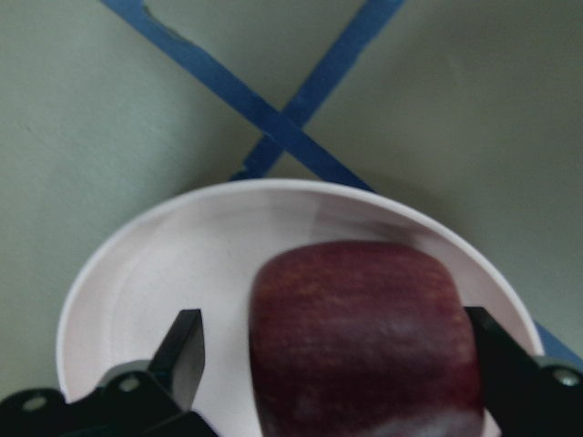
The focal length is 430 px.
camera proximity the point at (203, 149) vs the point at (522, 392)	point at (522, 392)
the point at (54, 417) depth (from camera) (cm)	9.1
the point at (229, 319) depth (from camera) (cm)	18.8
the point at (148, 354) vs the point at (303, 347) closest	point at (303, 347)
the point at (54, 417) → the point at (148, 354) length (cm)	11.0
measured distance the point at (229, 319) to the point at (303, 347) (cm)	8.6
